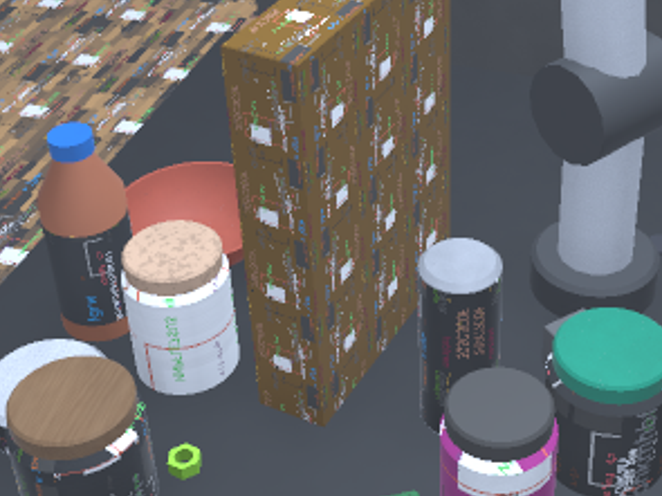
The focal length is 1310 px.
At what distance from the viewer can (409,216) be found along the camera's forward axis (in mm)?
928

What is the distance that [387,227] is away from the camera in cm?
89.8

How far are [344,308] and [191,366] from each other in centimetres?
11.6

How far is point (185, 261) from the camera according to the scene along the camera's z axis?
0.88 metres

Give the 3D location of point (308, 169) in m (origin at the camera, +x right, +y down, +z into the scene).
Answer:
(-0.013, -0.046, 0.773)

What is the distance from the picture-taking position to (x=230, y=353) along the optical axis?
92.9cm

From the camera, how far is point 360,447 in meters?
0.89

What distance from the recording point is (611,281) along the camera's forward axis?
94.7 cm

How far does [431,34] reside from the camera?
2.862 ft

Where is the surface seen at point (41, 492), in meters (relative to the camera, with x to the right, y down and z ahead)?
(-0.167, 0.140, 0.798)

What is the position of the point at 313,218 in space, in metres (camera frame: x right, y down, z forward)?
(-0.011, -0.018, 0.796)

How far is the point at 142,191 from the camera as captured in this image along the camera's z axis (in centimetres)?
107.4

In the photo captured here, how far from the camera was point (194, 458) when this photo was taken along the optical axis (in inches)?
34.37
